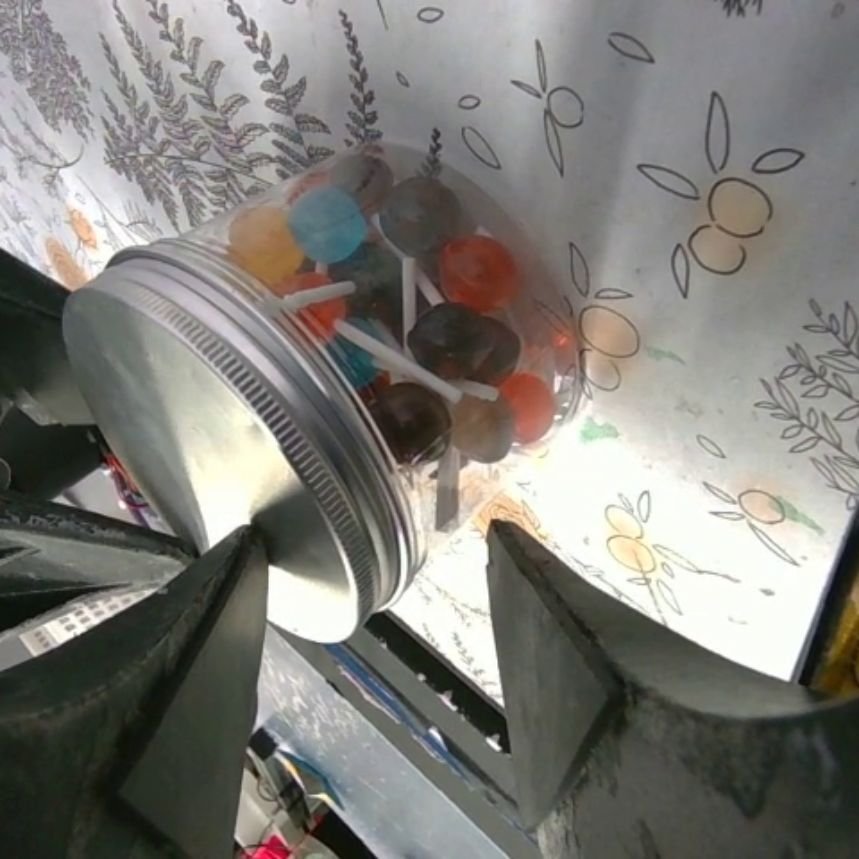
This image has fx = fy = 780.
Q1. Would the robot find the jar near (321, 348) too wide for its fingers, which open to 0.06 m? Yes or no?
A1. yes

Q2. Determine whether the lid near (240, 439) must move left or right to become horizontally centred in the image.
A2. right

